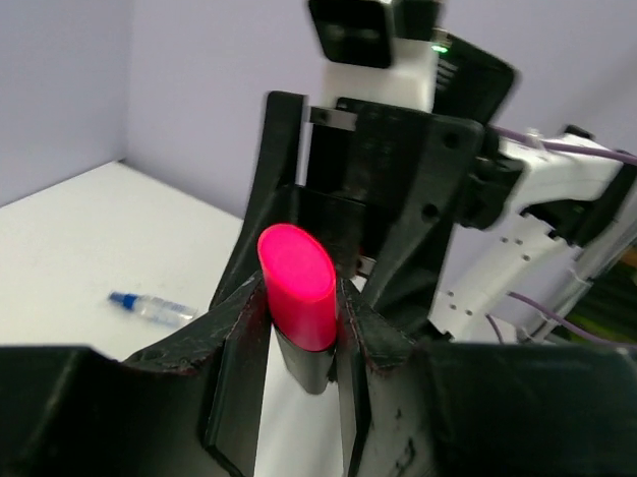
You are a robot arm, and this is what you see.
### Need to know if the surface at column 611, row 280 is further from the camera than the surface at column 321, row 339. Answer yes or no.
Yes

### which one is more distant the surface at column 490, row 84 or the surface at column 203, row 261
It's the surface at column 203, row 261.

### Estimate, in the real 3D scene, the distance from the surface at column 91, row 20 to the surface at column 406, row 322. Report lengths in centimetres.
Approximately 80.2 centimeters.

